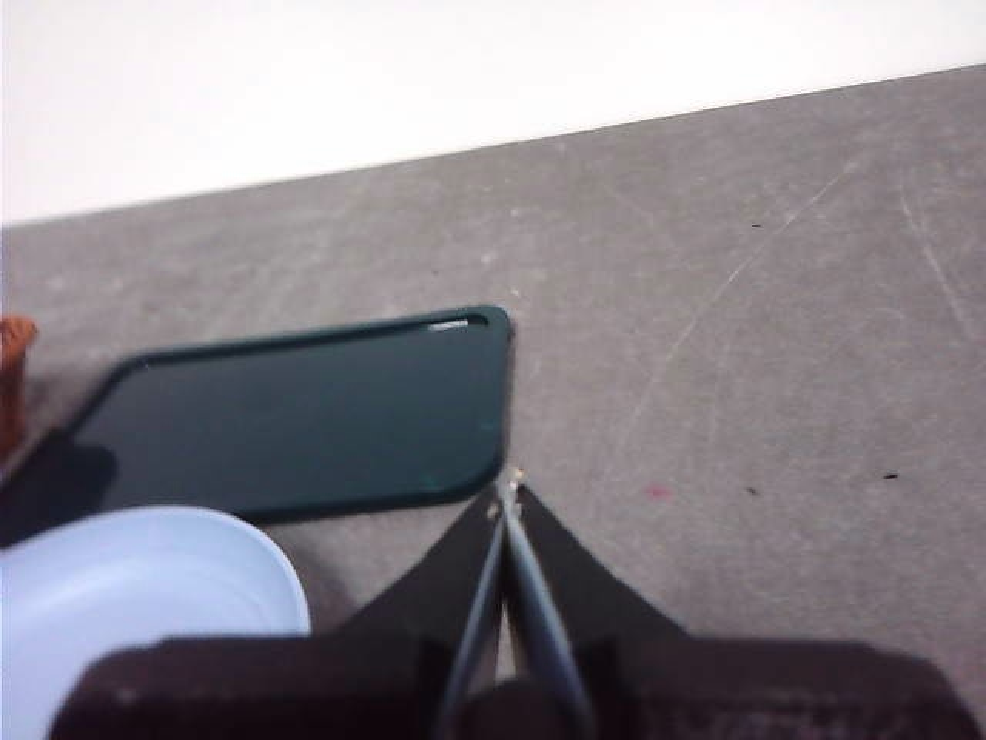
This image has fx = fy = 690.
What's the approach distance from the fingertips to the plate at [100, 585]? around 14.4 cm
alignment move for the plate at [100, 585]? 17.6 cm to the left, then 12.5 cm down
